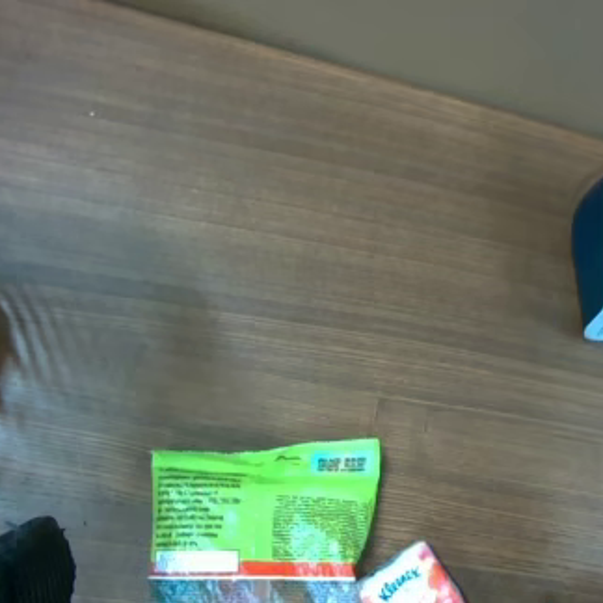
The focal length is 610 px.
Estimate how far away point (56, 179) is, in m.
0.439
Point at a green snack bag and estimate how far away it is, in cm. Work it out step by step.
Pixel: (265, 512)
Opposite edges: (151, 554), (358, 554)
Size in the image = 358 - 151 = 207 px
Physical size ≈ 12.1 cm
Depth = focal length * physical size / size in the image = 610 * 12.1 / 207 = 35.7 cm
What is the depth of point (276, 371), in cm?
42.1
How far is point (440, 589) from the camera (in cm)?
36.0
